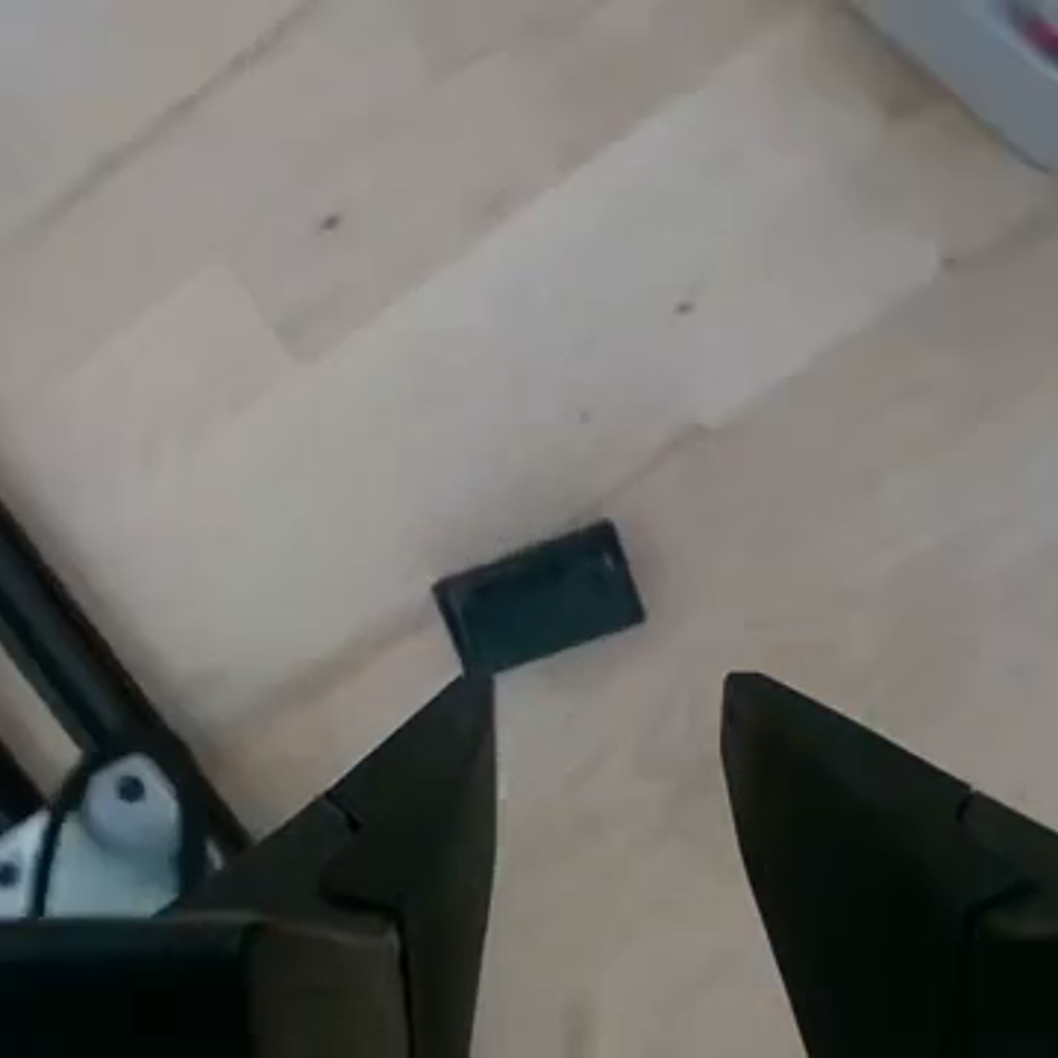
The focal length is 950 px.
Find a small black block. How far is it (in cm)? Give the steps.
Location: (545, 601)
Edges: (451, 634), (628, 569)
Span in pixels = √((628 - 451)² + (634 - 569)²) = 189 px
True span ≈ 6.2 cm
Distance = focal length · true span / span in pixels = 950 · 6.2 / 189 = 31.2 cm
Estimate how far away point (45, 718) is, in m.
0.334
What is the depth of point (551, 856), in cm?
33.8
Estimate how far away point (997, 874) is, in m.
0.061
